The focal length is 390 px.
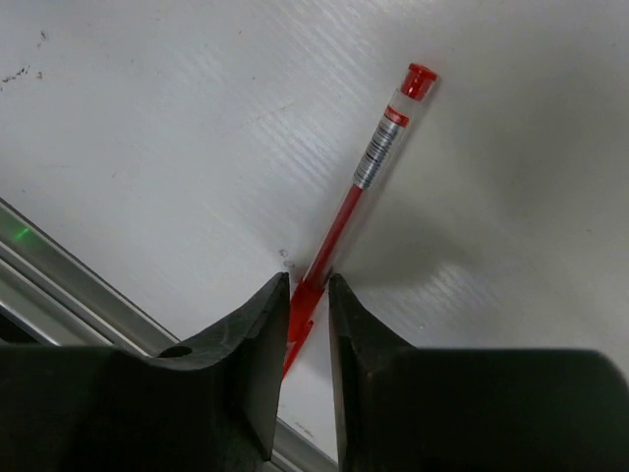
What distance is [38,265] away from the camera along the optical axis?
0.644 feet

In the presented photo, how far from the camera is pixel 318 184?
0.131 metres

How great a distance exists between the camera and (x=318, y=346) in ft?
0.549

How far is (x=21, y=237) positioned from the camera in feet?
0.619

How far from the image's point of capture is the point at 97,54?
132mm

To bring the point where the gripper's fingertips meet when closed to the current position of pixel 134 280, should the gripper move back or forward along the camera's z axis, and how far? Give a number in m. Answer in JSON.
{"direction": "forward", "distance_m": 0.031}

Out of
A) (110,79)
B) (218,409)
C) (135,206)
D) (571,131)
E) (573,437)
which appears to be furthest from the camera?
(135,206)

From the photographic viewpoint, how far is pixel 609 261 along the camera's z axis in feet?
0.383

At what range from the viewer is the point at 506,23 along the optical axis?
0.316ft

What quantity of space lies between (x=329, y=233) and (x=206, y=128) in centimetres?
5.6

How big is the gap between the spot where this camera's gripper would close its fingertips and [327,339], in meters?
0.031

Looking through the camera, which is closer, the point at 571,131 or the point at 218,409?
the point at 218,409

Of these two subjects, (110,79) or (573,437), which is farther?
(110,79)

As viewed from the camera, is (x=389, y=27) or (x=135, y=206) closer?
(x=389, y=27)

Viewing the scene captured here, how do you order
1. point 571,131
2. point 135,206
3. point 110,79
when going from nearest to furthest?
point 571,131 < point 110,79 < point 135,206

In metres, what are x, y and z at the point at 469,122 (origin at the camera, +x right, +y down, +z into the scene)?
(0.042, -0.032, 0.110)

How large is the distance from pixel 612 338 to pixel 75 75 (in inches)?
8.23

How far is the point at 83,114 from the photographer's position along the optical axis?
14.5 centimetres

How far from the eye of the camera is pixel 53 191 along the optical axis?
0.168m

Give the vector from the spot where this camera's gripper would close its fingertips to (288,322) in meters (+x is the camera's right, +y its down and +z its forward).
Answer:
(-0.008, 0.016, 0.006)

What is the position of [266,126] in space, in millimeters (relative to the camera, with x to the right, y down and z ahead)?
(-19, -35, 127)

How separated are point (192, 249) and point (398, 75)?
0.106 metres

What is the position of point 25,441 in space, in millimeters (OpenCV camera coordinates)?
(-23, 16, 30)

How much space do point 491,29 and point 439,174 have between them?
0.133 ft

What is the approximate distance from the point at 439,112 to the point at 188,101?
0.271ft

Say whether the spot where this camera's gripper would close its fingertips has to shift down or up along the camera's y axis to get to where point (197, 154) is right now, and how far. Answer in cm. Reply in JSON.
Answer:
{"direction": "up", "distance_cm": 4.7}

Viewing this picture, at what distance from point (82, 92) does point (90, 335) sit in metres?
0.136
